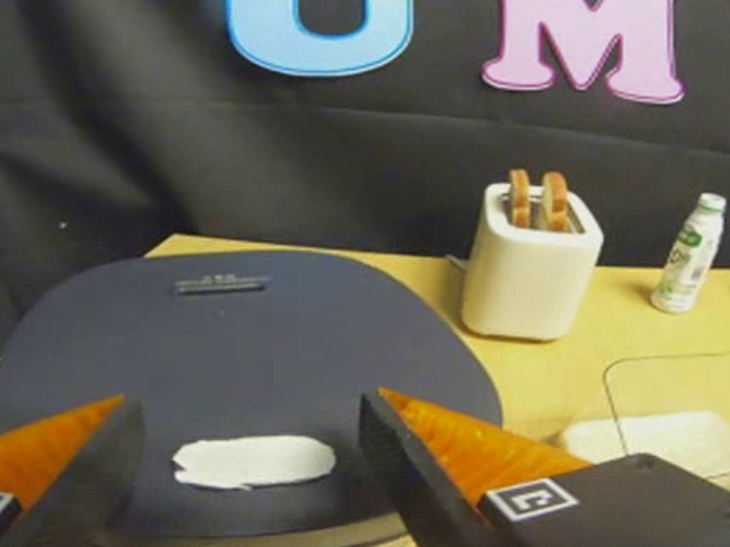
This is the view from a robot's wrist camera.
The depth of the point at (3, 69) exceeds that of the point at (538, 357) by 15 cm.
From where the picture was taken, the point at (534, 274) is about 51 cm away.
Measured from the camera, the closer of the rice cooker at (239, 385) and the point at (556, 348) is the rice cooker at (239, 385).
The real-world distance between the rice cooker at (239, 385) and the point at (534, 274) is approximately 38 cm.
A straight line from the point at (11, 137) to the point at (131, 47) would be 33 cm long.
